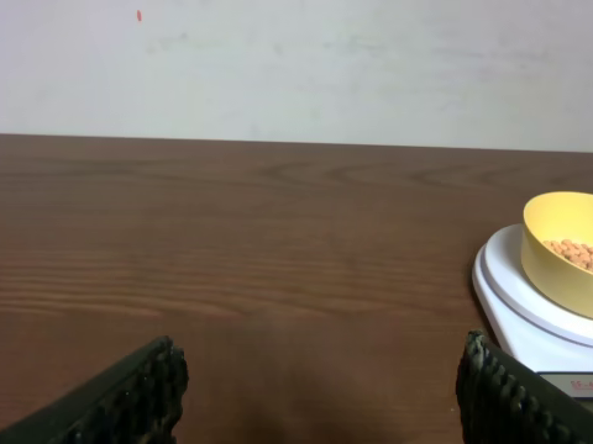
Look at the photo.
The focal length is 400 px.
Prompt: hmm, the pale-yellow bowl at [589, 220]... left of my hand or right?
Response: Right

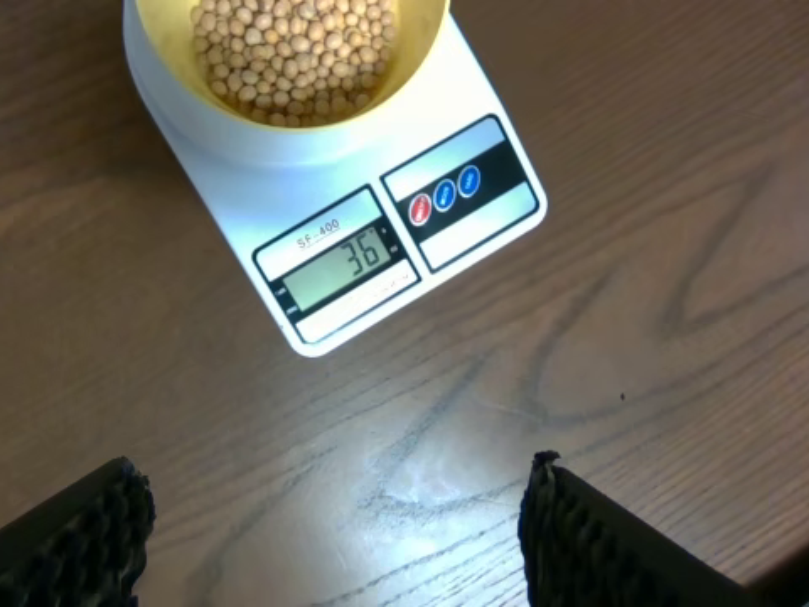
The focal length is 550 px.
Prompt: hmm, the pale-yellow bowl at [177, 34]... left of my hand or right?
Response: Left

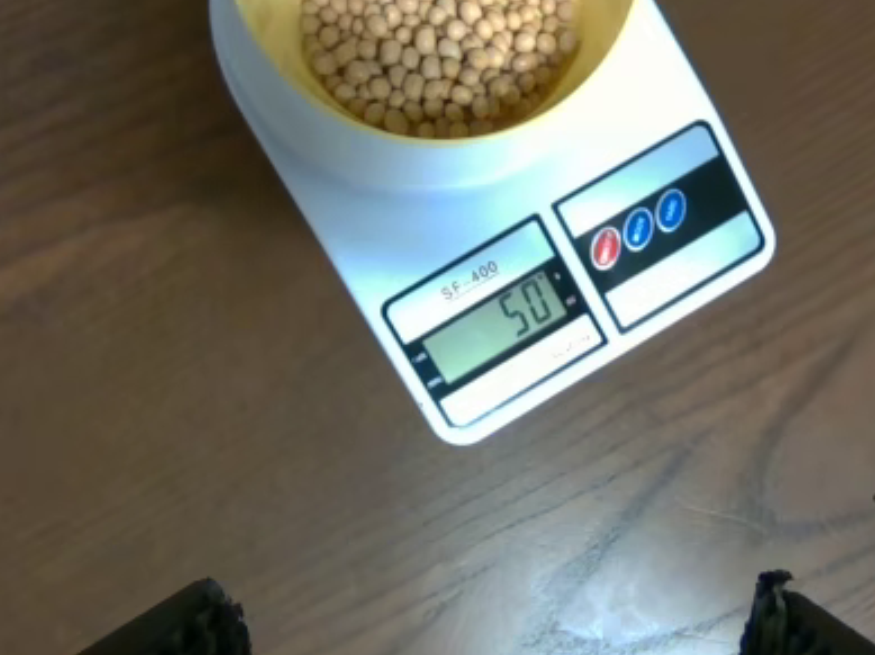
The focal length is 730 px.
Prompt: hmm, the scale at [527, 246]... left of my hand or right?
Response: Right

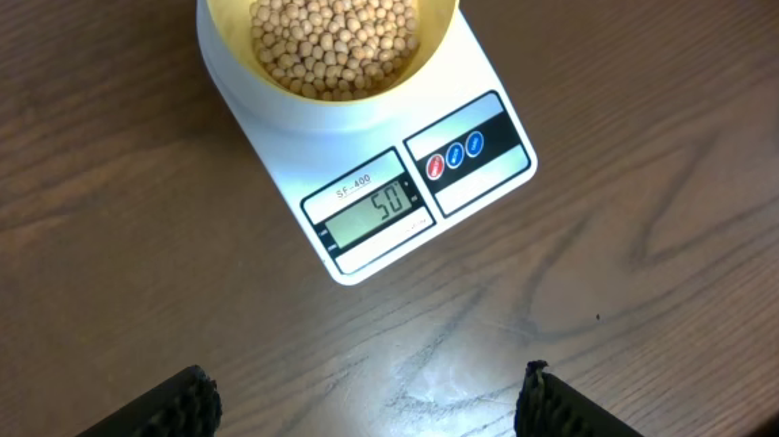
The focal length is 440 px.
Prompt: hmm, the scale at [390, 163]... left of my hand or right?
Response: Right

